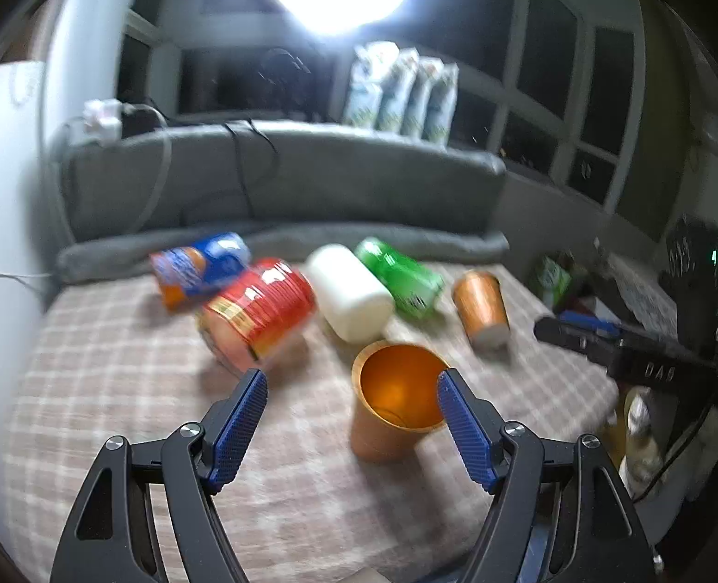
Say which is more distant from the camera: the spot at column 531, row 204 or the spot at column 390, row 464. The spot at column 531, row 204.
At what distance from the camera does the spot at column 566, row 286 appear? 0.651 m.
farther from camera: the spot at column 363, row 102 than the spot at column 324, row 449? Yep.
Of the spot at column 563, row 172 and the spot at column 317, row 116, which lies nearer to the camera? The spot at column 317, row 116.
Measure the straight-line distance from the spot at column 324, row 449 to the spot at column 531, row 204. 0.686 m.
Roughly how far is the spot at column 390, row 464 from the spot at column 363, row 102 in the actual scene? 0.628 m.
